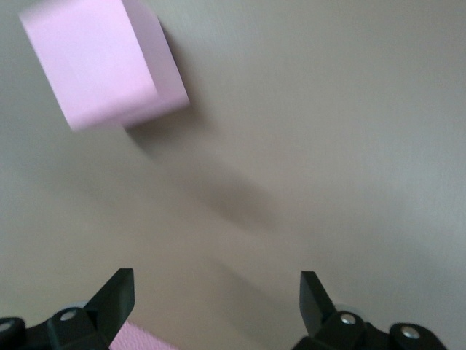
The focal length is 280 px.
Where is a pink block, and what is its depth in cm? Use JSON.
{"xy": [103, 50], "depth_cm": 15.1}
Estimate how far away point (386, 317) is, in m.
0.220
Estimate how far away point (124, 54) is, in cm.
15.0
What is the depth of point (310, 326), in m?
0.127
